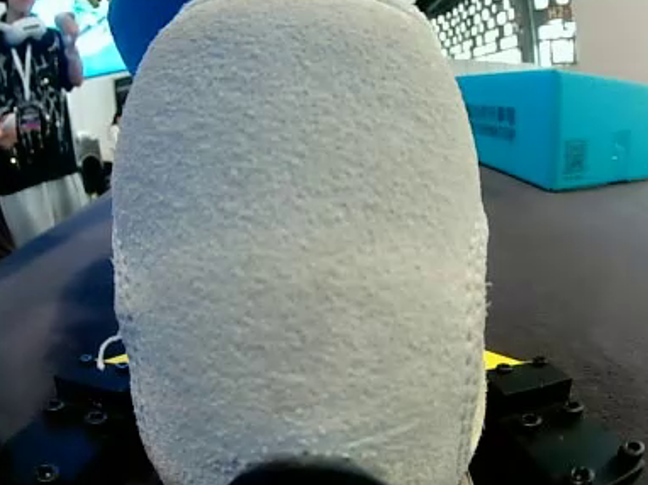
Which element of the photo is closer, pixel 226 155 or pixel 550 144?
pixel 226 155

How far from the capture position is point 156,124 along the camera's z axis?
0.052 meters

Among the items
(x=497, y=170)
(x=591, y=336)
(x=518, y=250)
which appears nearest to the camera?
(x=591, y=336)

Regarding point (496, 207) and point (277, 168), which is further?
point (496, 207)

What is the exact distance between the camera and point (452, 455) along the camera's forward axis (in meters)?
0.050

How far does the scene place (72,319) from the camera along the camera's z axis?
188 millimetres

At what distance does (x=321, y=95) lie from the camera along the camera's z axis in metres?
0.050

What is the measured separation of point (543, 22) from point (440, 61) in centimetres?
656.5

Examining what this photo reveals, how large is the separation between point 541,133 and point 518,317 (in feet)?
0.956

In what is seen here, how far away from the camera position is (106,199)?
1.673ft

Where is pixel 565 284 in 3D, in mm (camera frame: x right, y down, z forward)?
(151, 29, 186)

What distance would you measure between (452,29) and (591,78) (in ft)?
24.777

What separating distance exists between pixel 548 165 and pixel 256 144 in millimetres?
410

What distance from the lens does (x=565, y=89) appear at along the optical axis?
0.303 meters

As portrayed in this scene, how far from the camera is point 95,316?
193 mm

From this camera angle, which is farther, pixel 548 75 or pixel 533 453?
pixel 548 75

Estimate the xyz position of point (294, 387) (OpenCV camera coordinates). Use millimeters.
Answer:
(-4, 20, 47)

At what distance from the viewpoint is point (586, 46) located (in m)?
3.640

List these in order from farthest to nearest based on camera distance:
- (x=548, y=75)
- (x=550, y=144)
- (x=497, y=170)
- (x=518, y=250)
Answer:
(x=497, y=170) > (x=550, y=144) > (x=548, y=75) > (x=518, y=250)

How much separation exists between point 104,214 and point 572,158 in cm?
60.0

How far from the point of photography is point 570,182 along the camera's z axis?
0.348m

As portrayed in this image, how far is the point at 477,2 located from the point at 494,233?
7424 mm

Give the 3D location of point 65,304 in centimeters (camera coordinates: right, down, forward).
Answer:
(-18.4, 4.9, 20.5)
